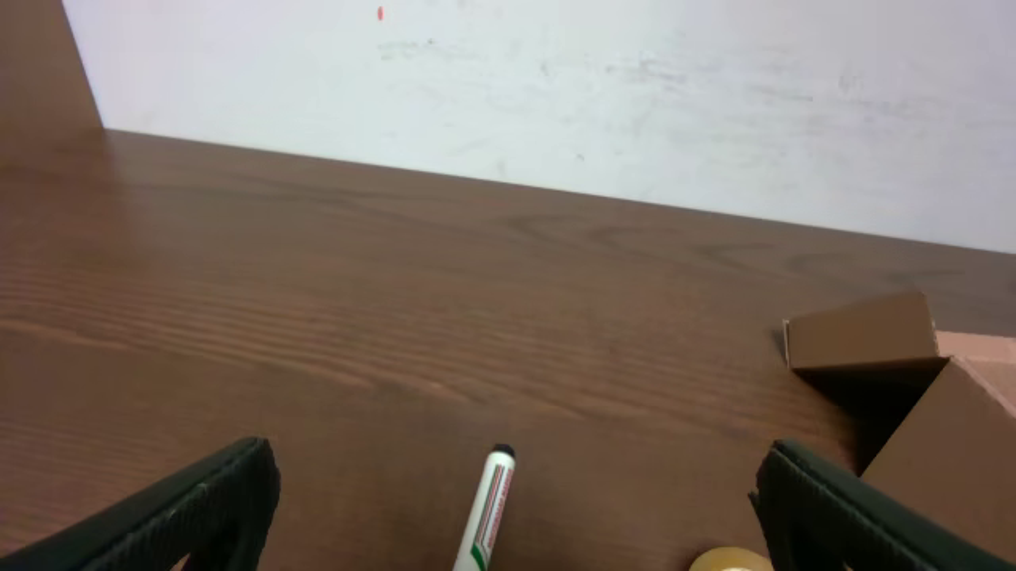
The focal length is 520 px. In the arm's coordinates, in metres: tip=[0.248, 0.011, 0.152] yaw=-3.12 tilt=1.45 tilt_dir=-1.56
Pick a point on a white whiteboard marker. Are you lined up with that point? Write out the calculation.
White whiteboard marker: pixel (499, 468)
Going straight down, the gripper lands: below the picture
Gap right in the picture ≈ 0.010 m
Gap up in the picture ≈ 0.112 m
Picture right, in the arm's axes = (cos(yaw), sin(yaw)) = (cos(-3.12), sin(-3.12)) = (-1.000, -0.022)
Picture up, in the arm's axes = (-sin(yaw), cos(yaw)) = (0.022, -1.000)
Move = gap right · picture right + gap up · picture up = 0.010 · (-1.000, -0.022) + 0.112 · (0.022, -1.000) = (-0.008, -0.112) m
New position = tip + move = (0.248, 0.011) + (-0.008, -0.112) = (0.240, -0.101) m
Length of the move = √((-0.008)² + (-0.112)²) = 0.112 m
Lined up (within 0.02 m)? 0.112 ≥ 0.02, so no
